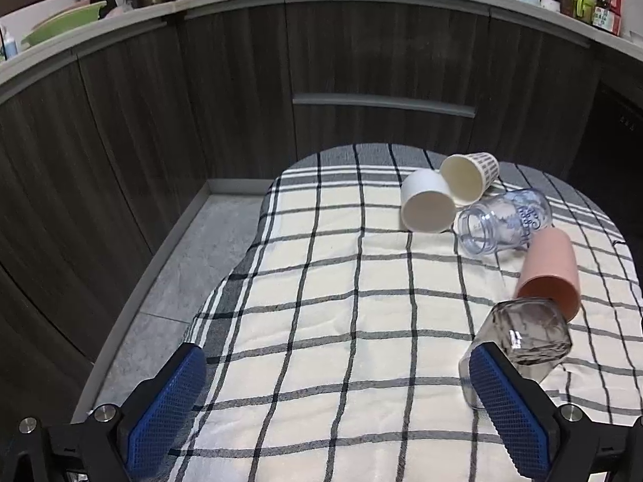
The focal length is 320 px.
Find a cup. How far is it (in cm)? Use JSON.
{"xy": [427, 209], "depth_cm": 37.2}
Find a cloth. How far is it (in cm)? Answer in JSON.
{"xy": [334, 451], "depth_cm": 22.0}
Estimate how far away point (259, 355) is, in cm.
28.1
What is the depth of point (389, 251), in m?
0.378
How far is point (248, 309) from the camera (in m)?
0.319
